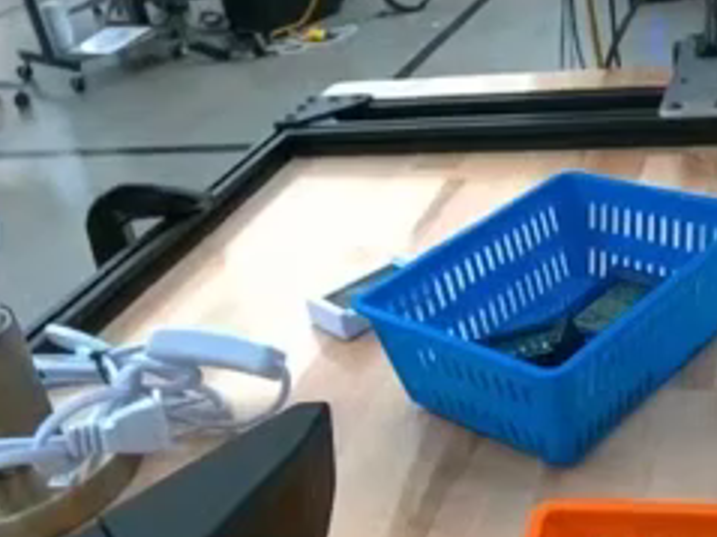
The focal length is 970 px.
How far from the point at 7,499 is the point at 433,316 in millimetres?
188

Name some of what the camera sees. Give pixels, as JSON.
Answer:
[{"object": "blue tray", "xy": [562, 304]}]

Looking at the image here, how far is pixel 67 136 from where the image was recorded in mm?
4046

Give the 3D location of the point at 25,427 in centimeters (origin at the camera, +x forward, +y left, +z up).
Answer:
(41.6, 13.3, -6.5)

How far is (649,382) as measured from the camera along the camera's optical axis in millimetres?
393

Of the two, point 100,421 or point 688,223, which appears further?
point 688,223

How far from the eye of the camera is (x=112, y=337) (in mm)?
553

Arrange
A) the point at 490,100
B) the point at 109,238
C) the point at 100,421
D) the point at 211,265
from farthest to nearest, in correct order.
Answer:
the point at 490,100
the point at 109,238
the point at 211,265
the point at 100,421

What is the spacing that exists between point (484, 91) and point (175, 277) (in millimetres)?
308

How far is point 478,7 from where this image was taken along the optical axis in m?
4.314

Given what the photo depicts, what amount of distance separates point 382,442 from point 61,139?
3.831m

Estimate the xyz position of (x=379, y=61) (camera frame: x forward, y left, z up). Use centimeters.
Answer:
(400.8, -9.9, 84.7)

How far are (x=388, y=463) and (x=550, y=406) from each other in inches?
3.30

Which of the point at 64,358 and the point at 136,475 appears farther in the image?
the point at 64,358

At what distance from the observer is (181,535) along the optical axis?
7.5 centimetres

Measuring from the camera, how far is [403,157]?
2.339 feet

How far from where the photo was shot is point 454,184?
0.650 meters

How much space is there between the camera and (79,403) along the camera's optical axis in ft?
1.327
